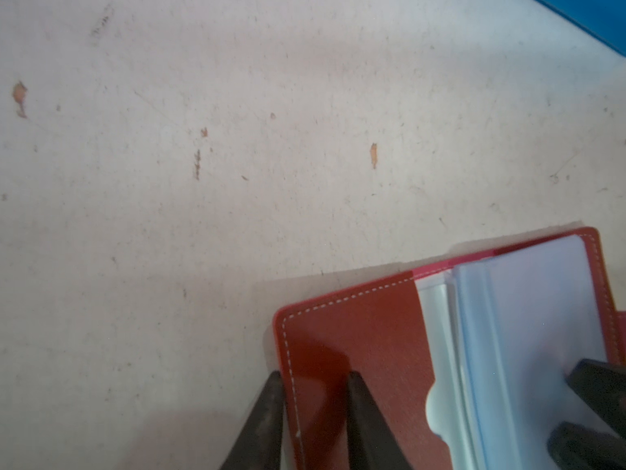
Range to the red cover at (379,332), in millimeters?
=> approx. 103 millimetres
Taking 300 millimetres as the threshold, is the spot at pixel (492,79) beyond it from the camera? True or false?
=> false
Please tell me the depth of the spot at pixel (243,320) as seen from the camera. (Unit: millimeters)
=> approx. 99 millimetres
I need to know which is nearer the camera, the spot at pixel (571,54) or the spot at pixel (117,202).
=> the spot at pixel (117,202)
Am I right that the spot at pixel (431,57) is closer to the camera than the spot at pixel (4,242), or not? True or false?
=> false
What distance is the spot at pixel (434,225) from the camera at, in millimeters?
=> approx. 116 millimetres
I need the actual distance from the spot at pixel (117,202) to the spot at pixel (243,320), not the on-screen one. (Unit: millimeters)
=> approx. 57 millimetres
